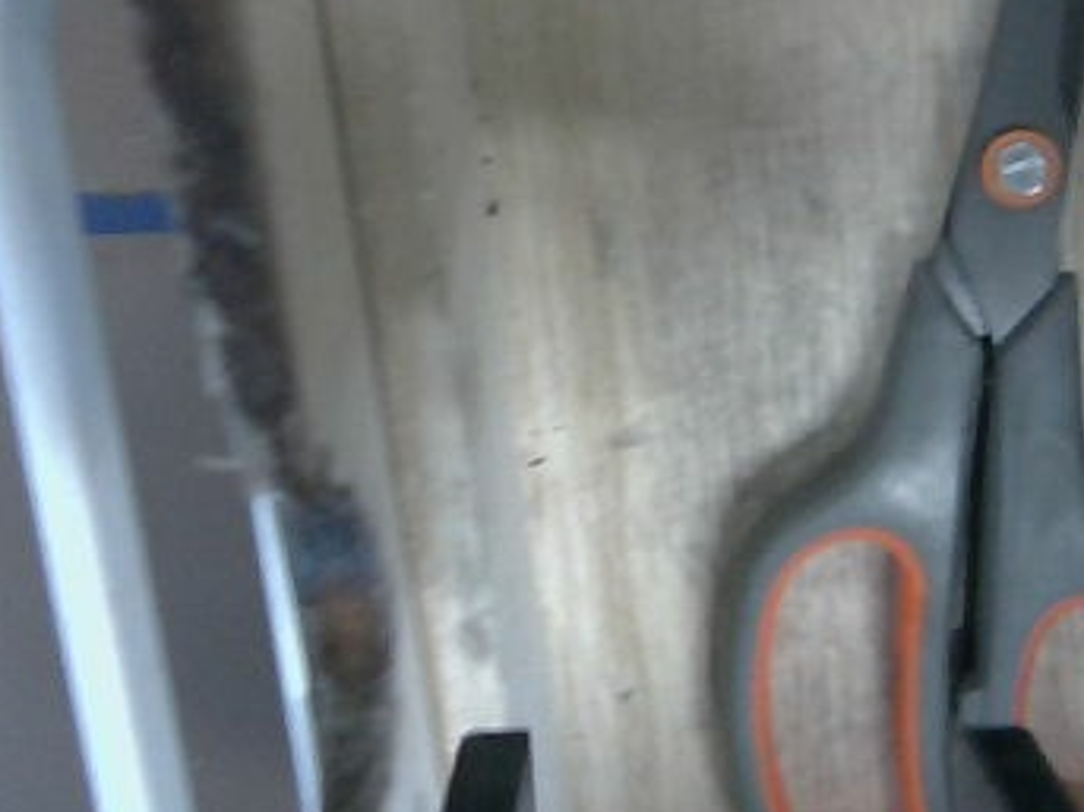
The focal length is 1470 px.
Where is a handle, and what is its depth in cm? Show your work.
Location: (892, 494)
Opposite edges: (722, 591), (952, 605)
Apparent size = √((952 − 722)² + (605 − 591)²) = 230 px
Physical size ≈ 3.3 cm
Distance = focal length × physical size / apparent size = 1470 × 3.3 / 230 = 21.1 cm
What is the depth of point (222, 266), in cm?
14.5
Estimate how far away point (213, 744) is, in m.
0.365
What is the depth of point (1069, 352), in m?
0.204
